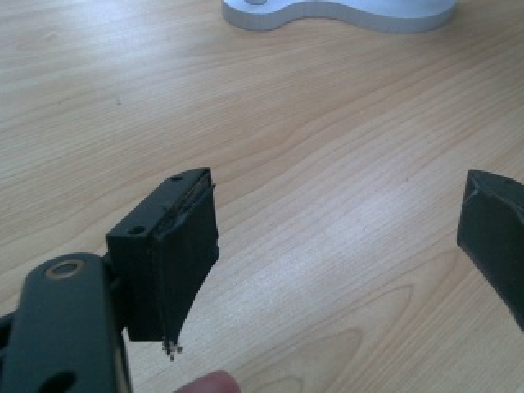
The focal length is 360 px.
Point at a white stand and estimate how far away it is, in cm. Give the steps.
Pixel: (382, 15)
Opposite edges: (225, 16), (449, 16)
Apparent span = 449 - 225 = 224 px
True span ~ 21.5 cm
Distance from the camera = focal length * true span / apparent span = 360 * 21.5 / 224 = 34.6 cm
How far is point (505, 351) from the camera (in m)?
0.18
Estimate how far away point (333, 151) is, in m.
0.24
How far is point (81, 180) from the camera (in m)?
0.20
